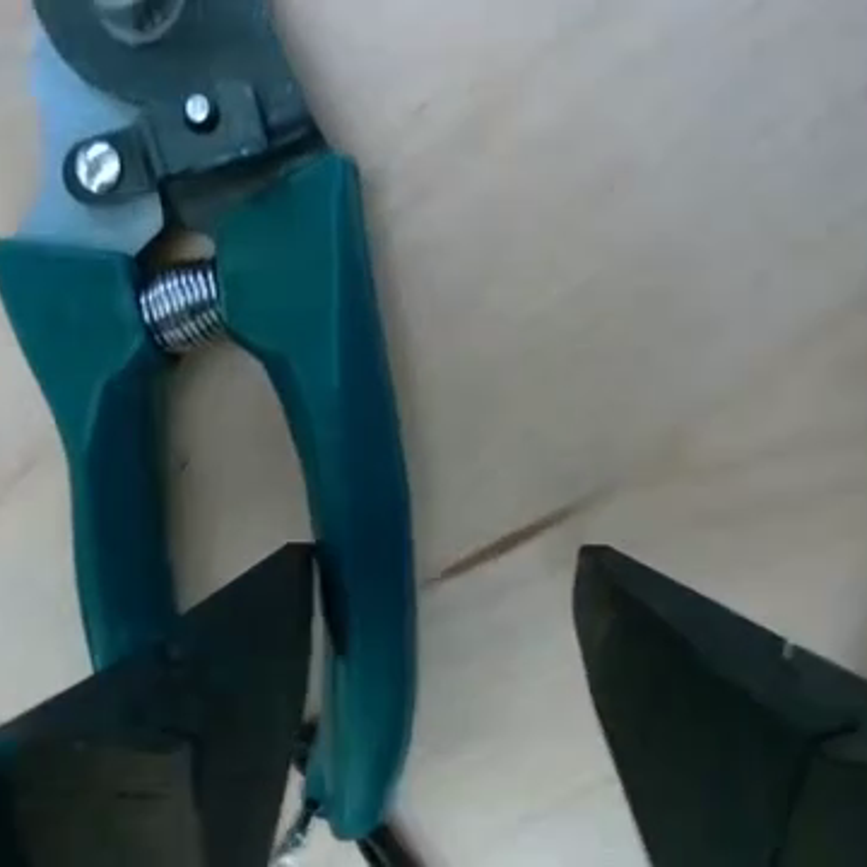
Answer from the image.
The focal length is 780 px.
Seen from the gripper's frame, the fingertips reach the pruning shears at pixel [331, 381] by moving 2 centimeters to the left, 3 centimeters up and 0 centimeters back.
